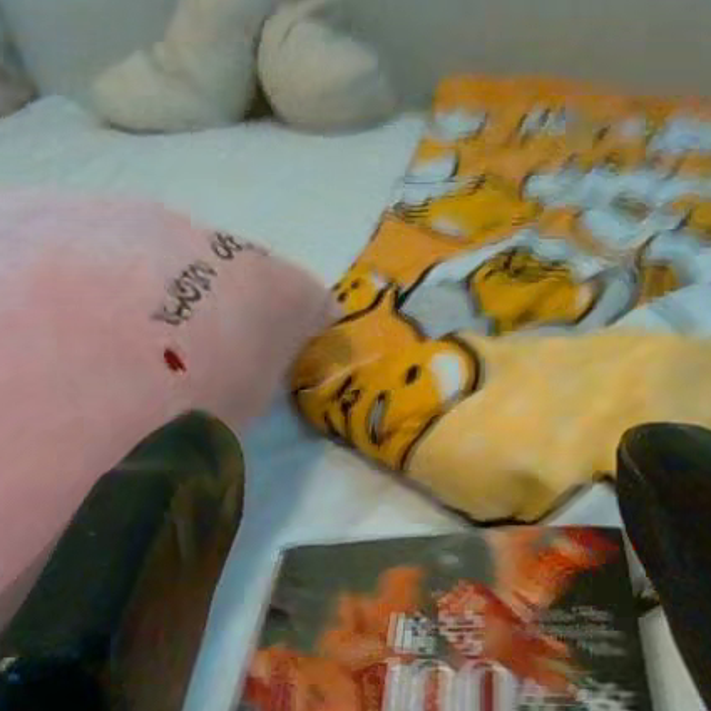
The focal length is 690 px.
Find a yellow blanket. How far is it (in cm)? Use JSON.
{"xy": [591, 263], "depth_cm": 52.9}
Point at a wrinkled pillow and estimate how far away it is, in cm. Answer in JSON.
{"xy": [30, 330], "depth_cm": 23.2}
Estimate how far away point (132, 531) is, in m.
0.068
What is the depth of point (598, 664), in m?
0.212
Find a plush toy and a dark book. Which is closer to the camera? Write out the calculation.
Plush toy: pixel (323, 81), depth ≈ 92.3 cm
Dark book: pixel (472, 658), depth ≈ 22.4 cm
Depths: 22.4 < 92.3
Closer: dark book
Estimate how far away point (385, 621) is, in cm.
24.4
